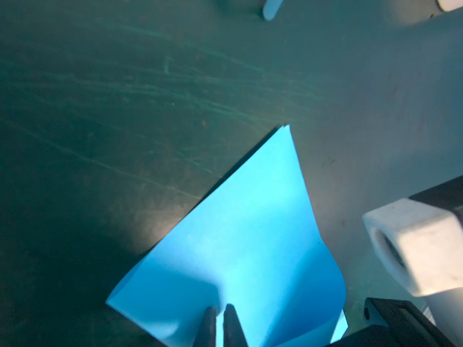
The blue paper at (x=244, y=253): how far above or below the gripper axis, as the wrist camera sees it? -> Moving 1.6 centimetres up aligns it.
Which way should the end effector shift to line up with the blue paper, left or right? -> Right, judging by the image.
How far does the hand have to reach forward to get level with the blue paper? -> 1.4 centimetres forward.
